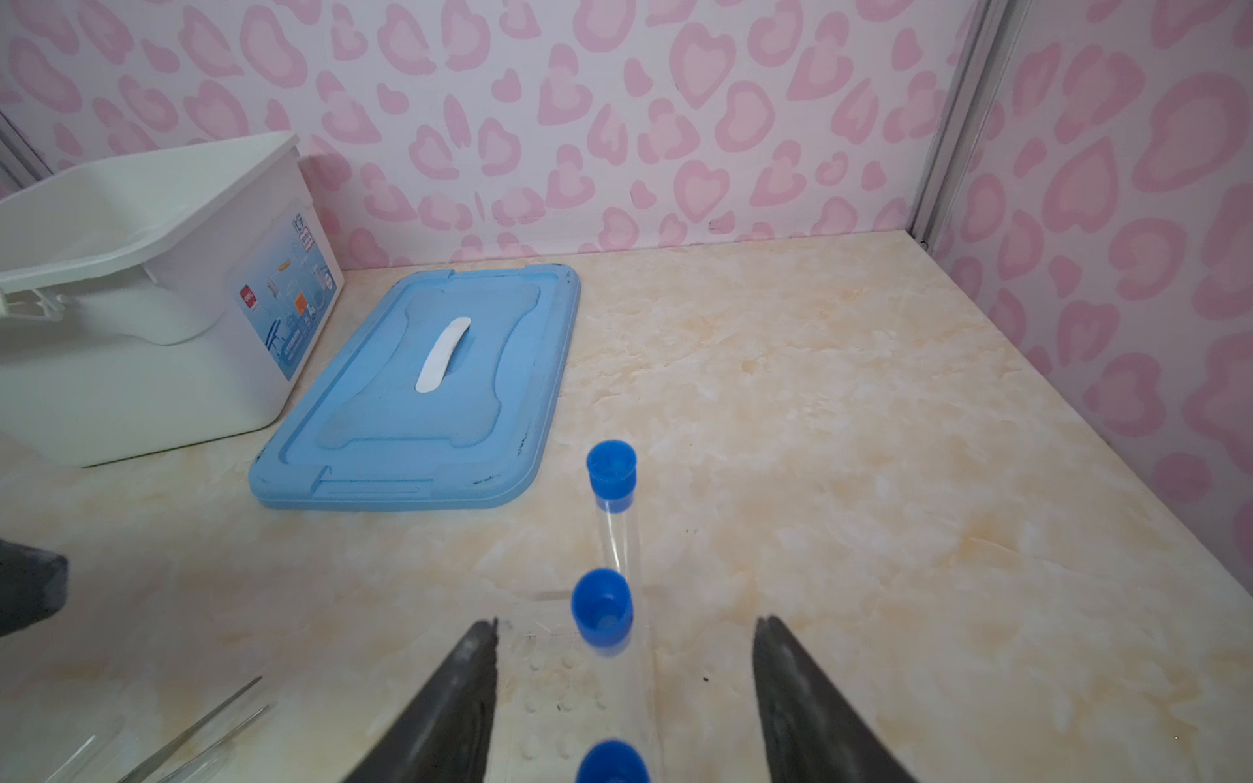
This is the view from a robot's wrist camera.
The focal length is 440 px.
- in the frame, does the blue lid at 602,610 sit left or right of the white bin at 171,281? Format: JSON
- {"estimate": "right"}
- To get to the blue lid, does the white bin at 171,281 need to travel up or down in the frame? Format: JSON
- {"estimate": "down"}
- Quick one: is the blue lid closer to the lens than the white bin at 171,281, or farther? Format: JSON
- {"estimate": "closer"}
